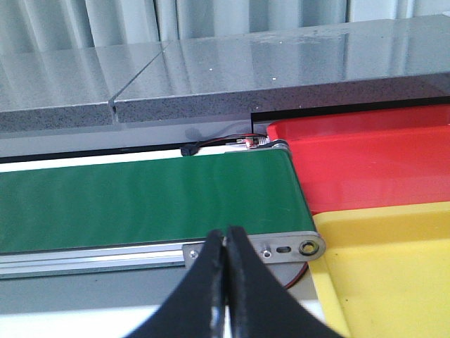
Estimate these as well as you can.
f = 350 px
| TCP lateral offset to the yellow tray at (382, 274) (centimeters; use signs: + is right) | 14.1 |
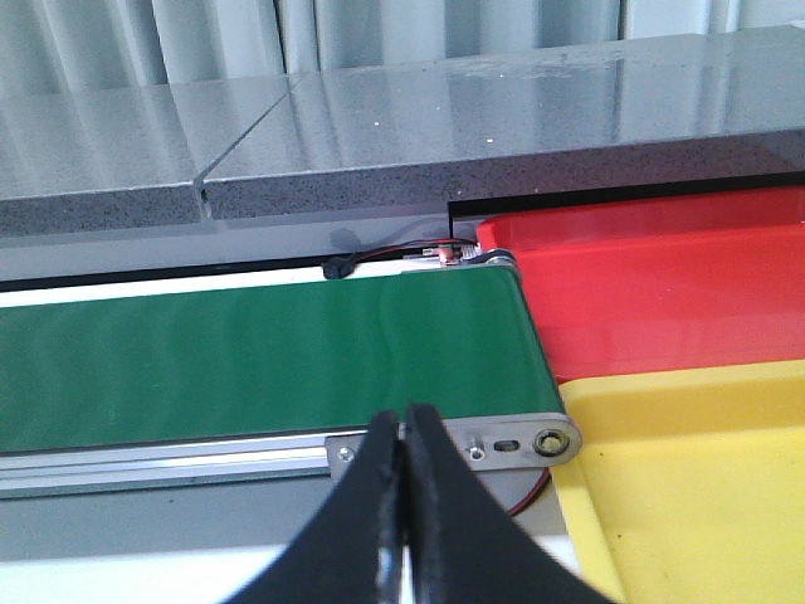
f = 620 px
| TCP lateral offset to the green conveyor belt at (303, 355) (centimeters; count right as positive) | -5.7 |
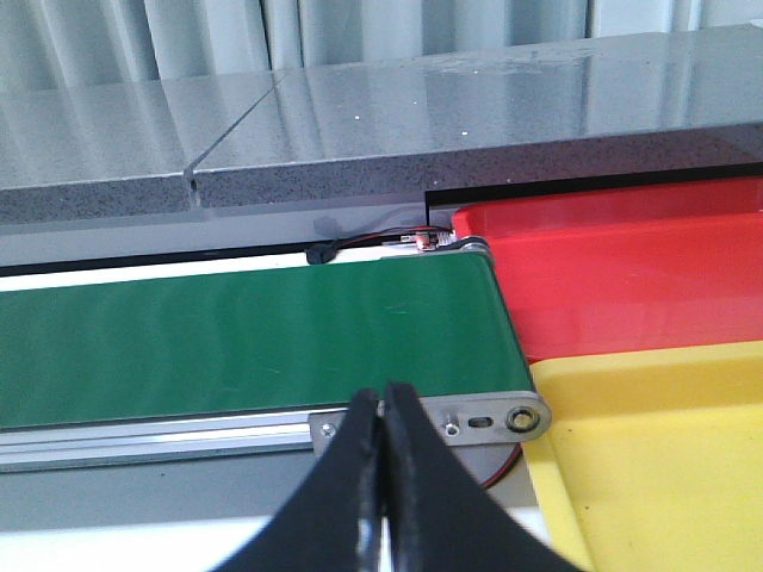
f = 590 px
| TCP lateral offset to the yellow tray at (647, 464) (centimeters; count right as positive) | 14.1 |
